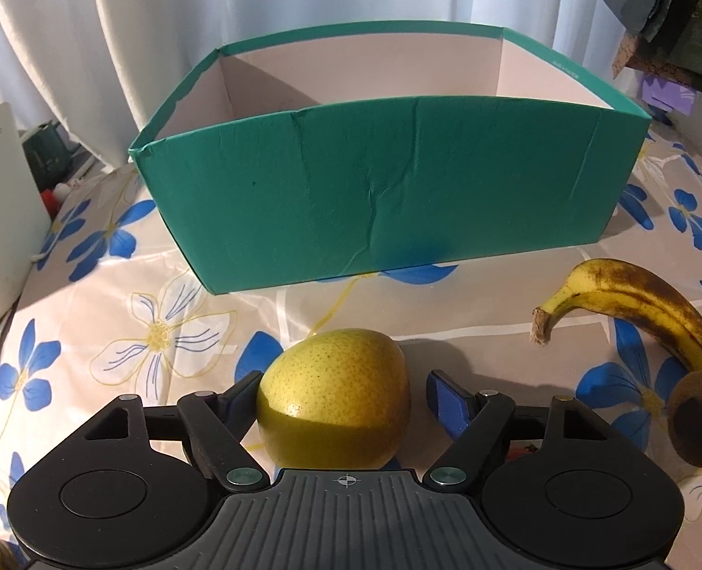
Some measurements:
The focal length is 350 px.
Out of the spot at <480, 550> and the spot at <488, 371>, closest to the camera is the spot at <480, 550>.
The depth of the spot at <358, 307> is 191 millimetres.
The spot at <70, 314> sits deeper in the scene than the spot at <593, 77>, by 43 millimetres.
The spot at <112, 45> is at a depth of 249 millimetres.
